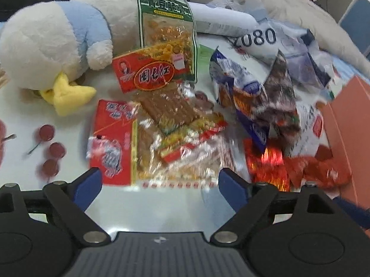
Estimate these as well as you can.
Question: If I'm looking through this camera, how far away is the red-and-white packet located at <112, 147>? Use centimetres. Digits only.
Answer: 23.1

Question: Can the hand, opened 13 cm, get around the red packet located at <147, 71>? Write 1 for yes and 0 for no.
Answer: 1

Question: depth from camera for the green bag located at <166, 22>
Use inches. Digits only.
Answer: 10.7

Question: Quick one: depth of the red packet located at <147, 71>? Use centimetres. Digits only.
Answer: 26.1

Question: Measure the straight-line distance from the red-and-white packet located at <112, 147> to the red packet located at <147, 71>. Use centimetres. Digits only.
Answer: 9.9

